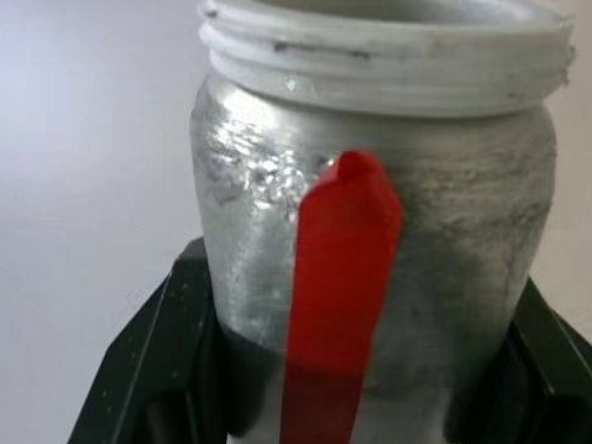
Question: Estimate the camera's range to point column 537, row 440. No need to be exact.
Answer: About 6 centimetres.

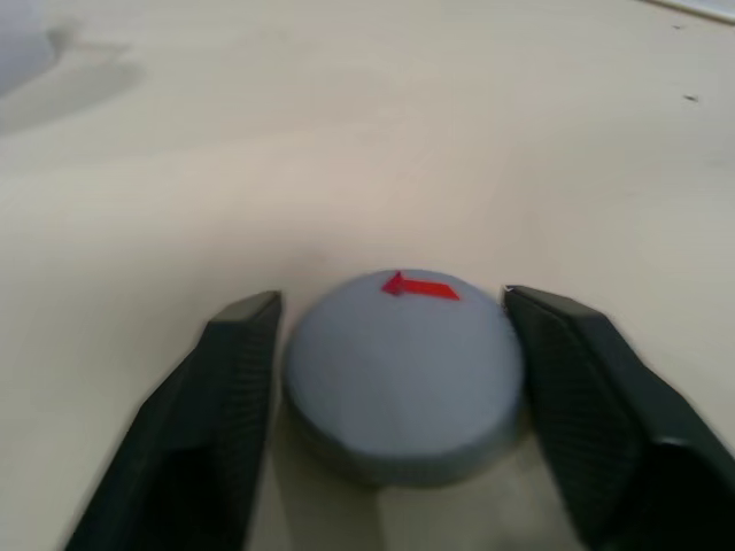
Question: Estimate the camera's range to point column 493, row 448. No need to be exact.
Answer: About 8 centimetres.

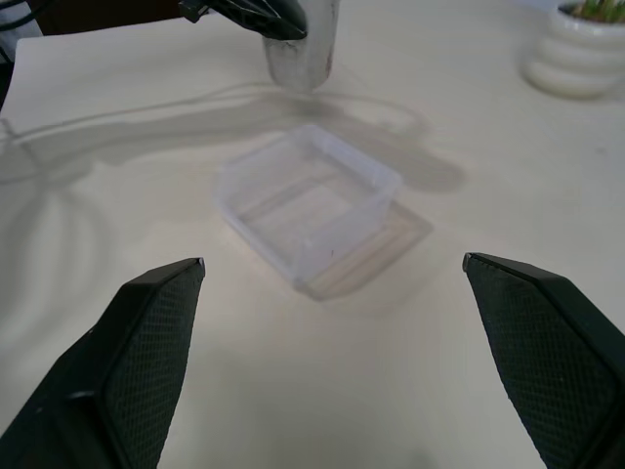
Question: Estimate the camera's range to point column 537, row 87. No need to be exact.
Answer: About 44 centimetres.

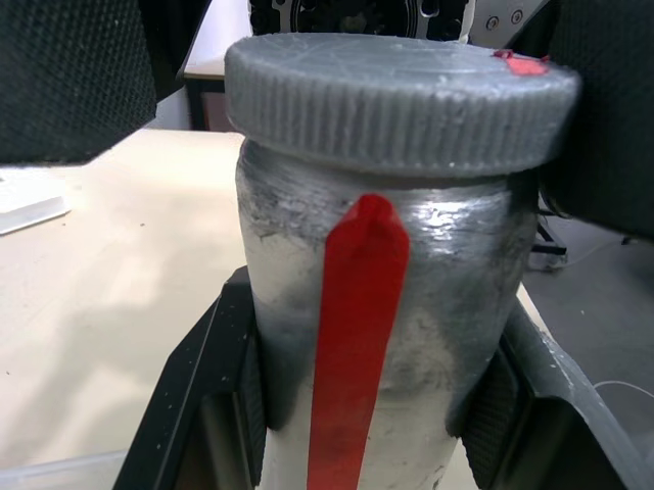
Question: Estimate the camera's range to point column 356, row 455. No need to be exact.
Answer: About 7 centimetres.

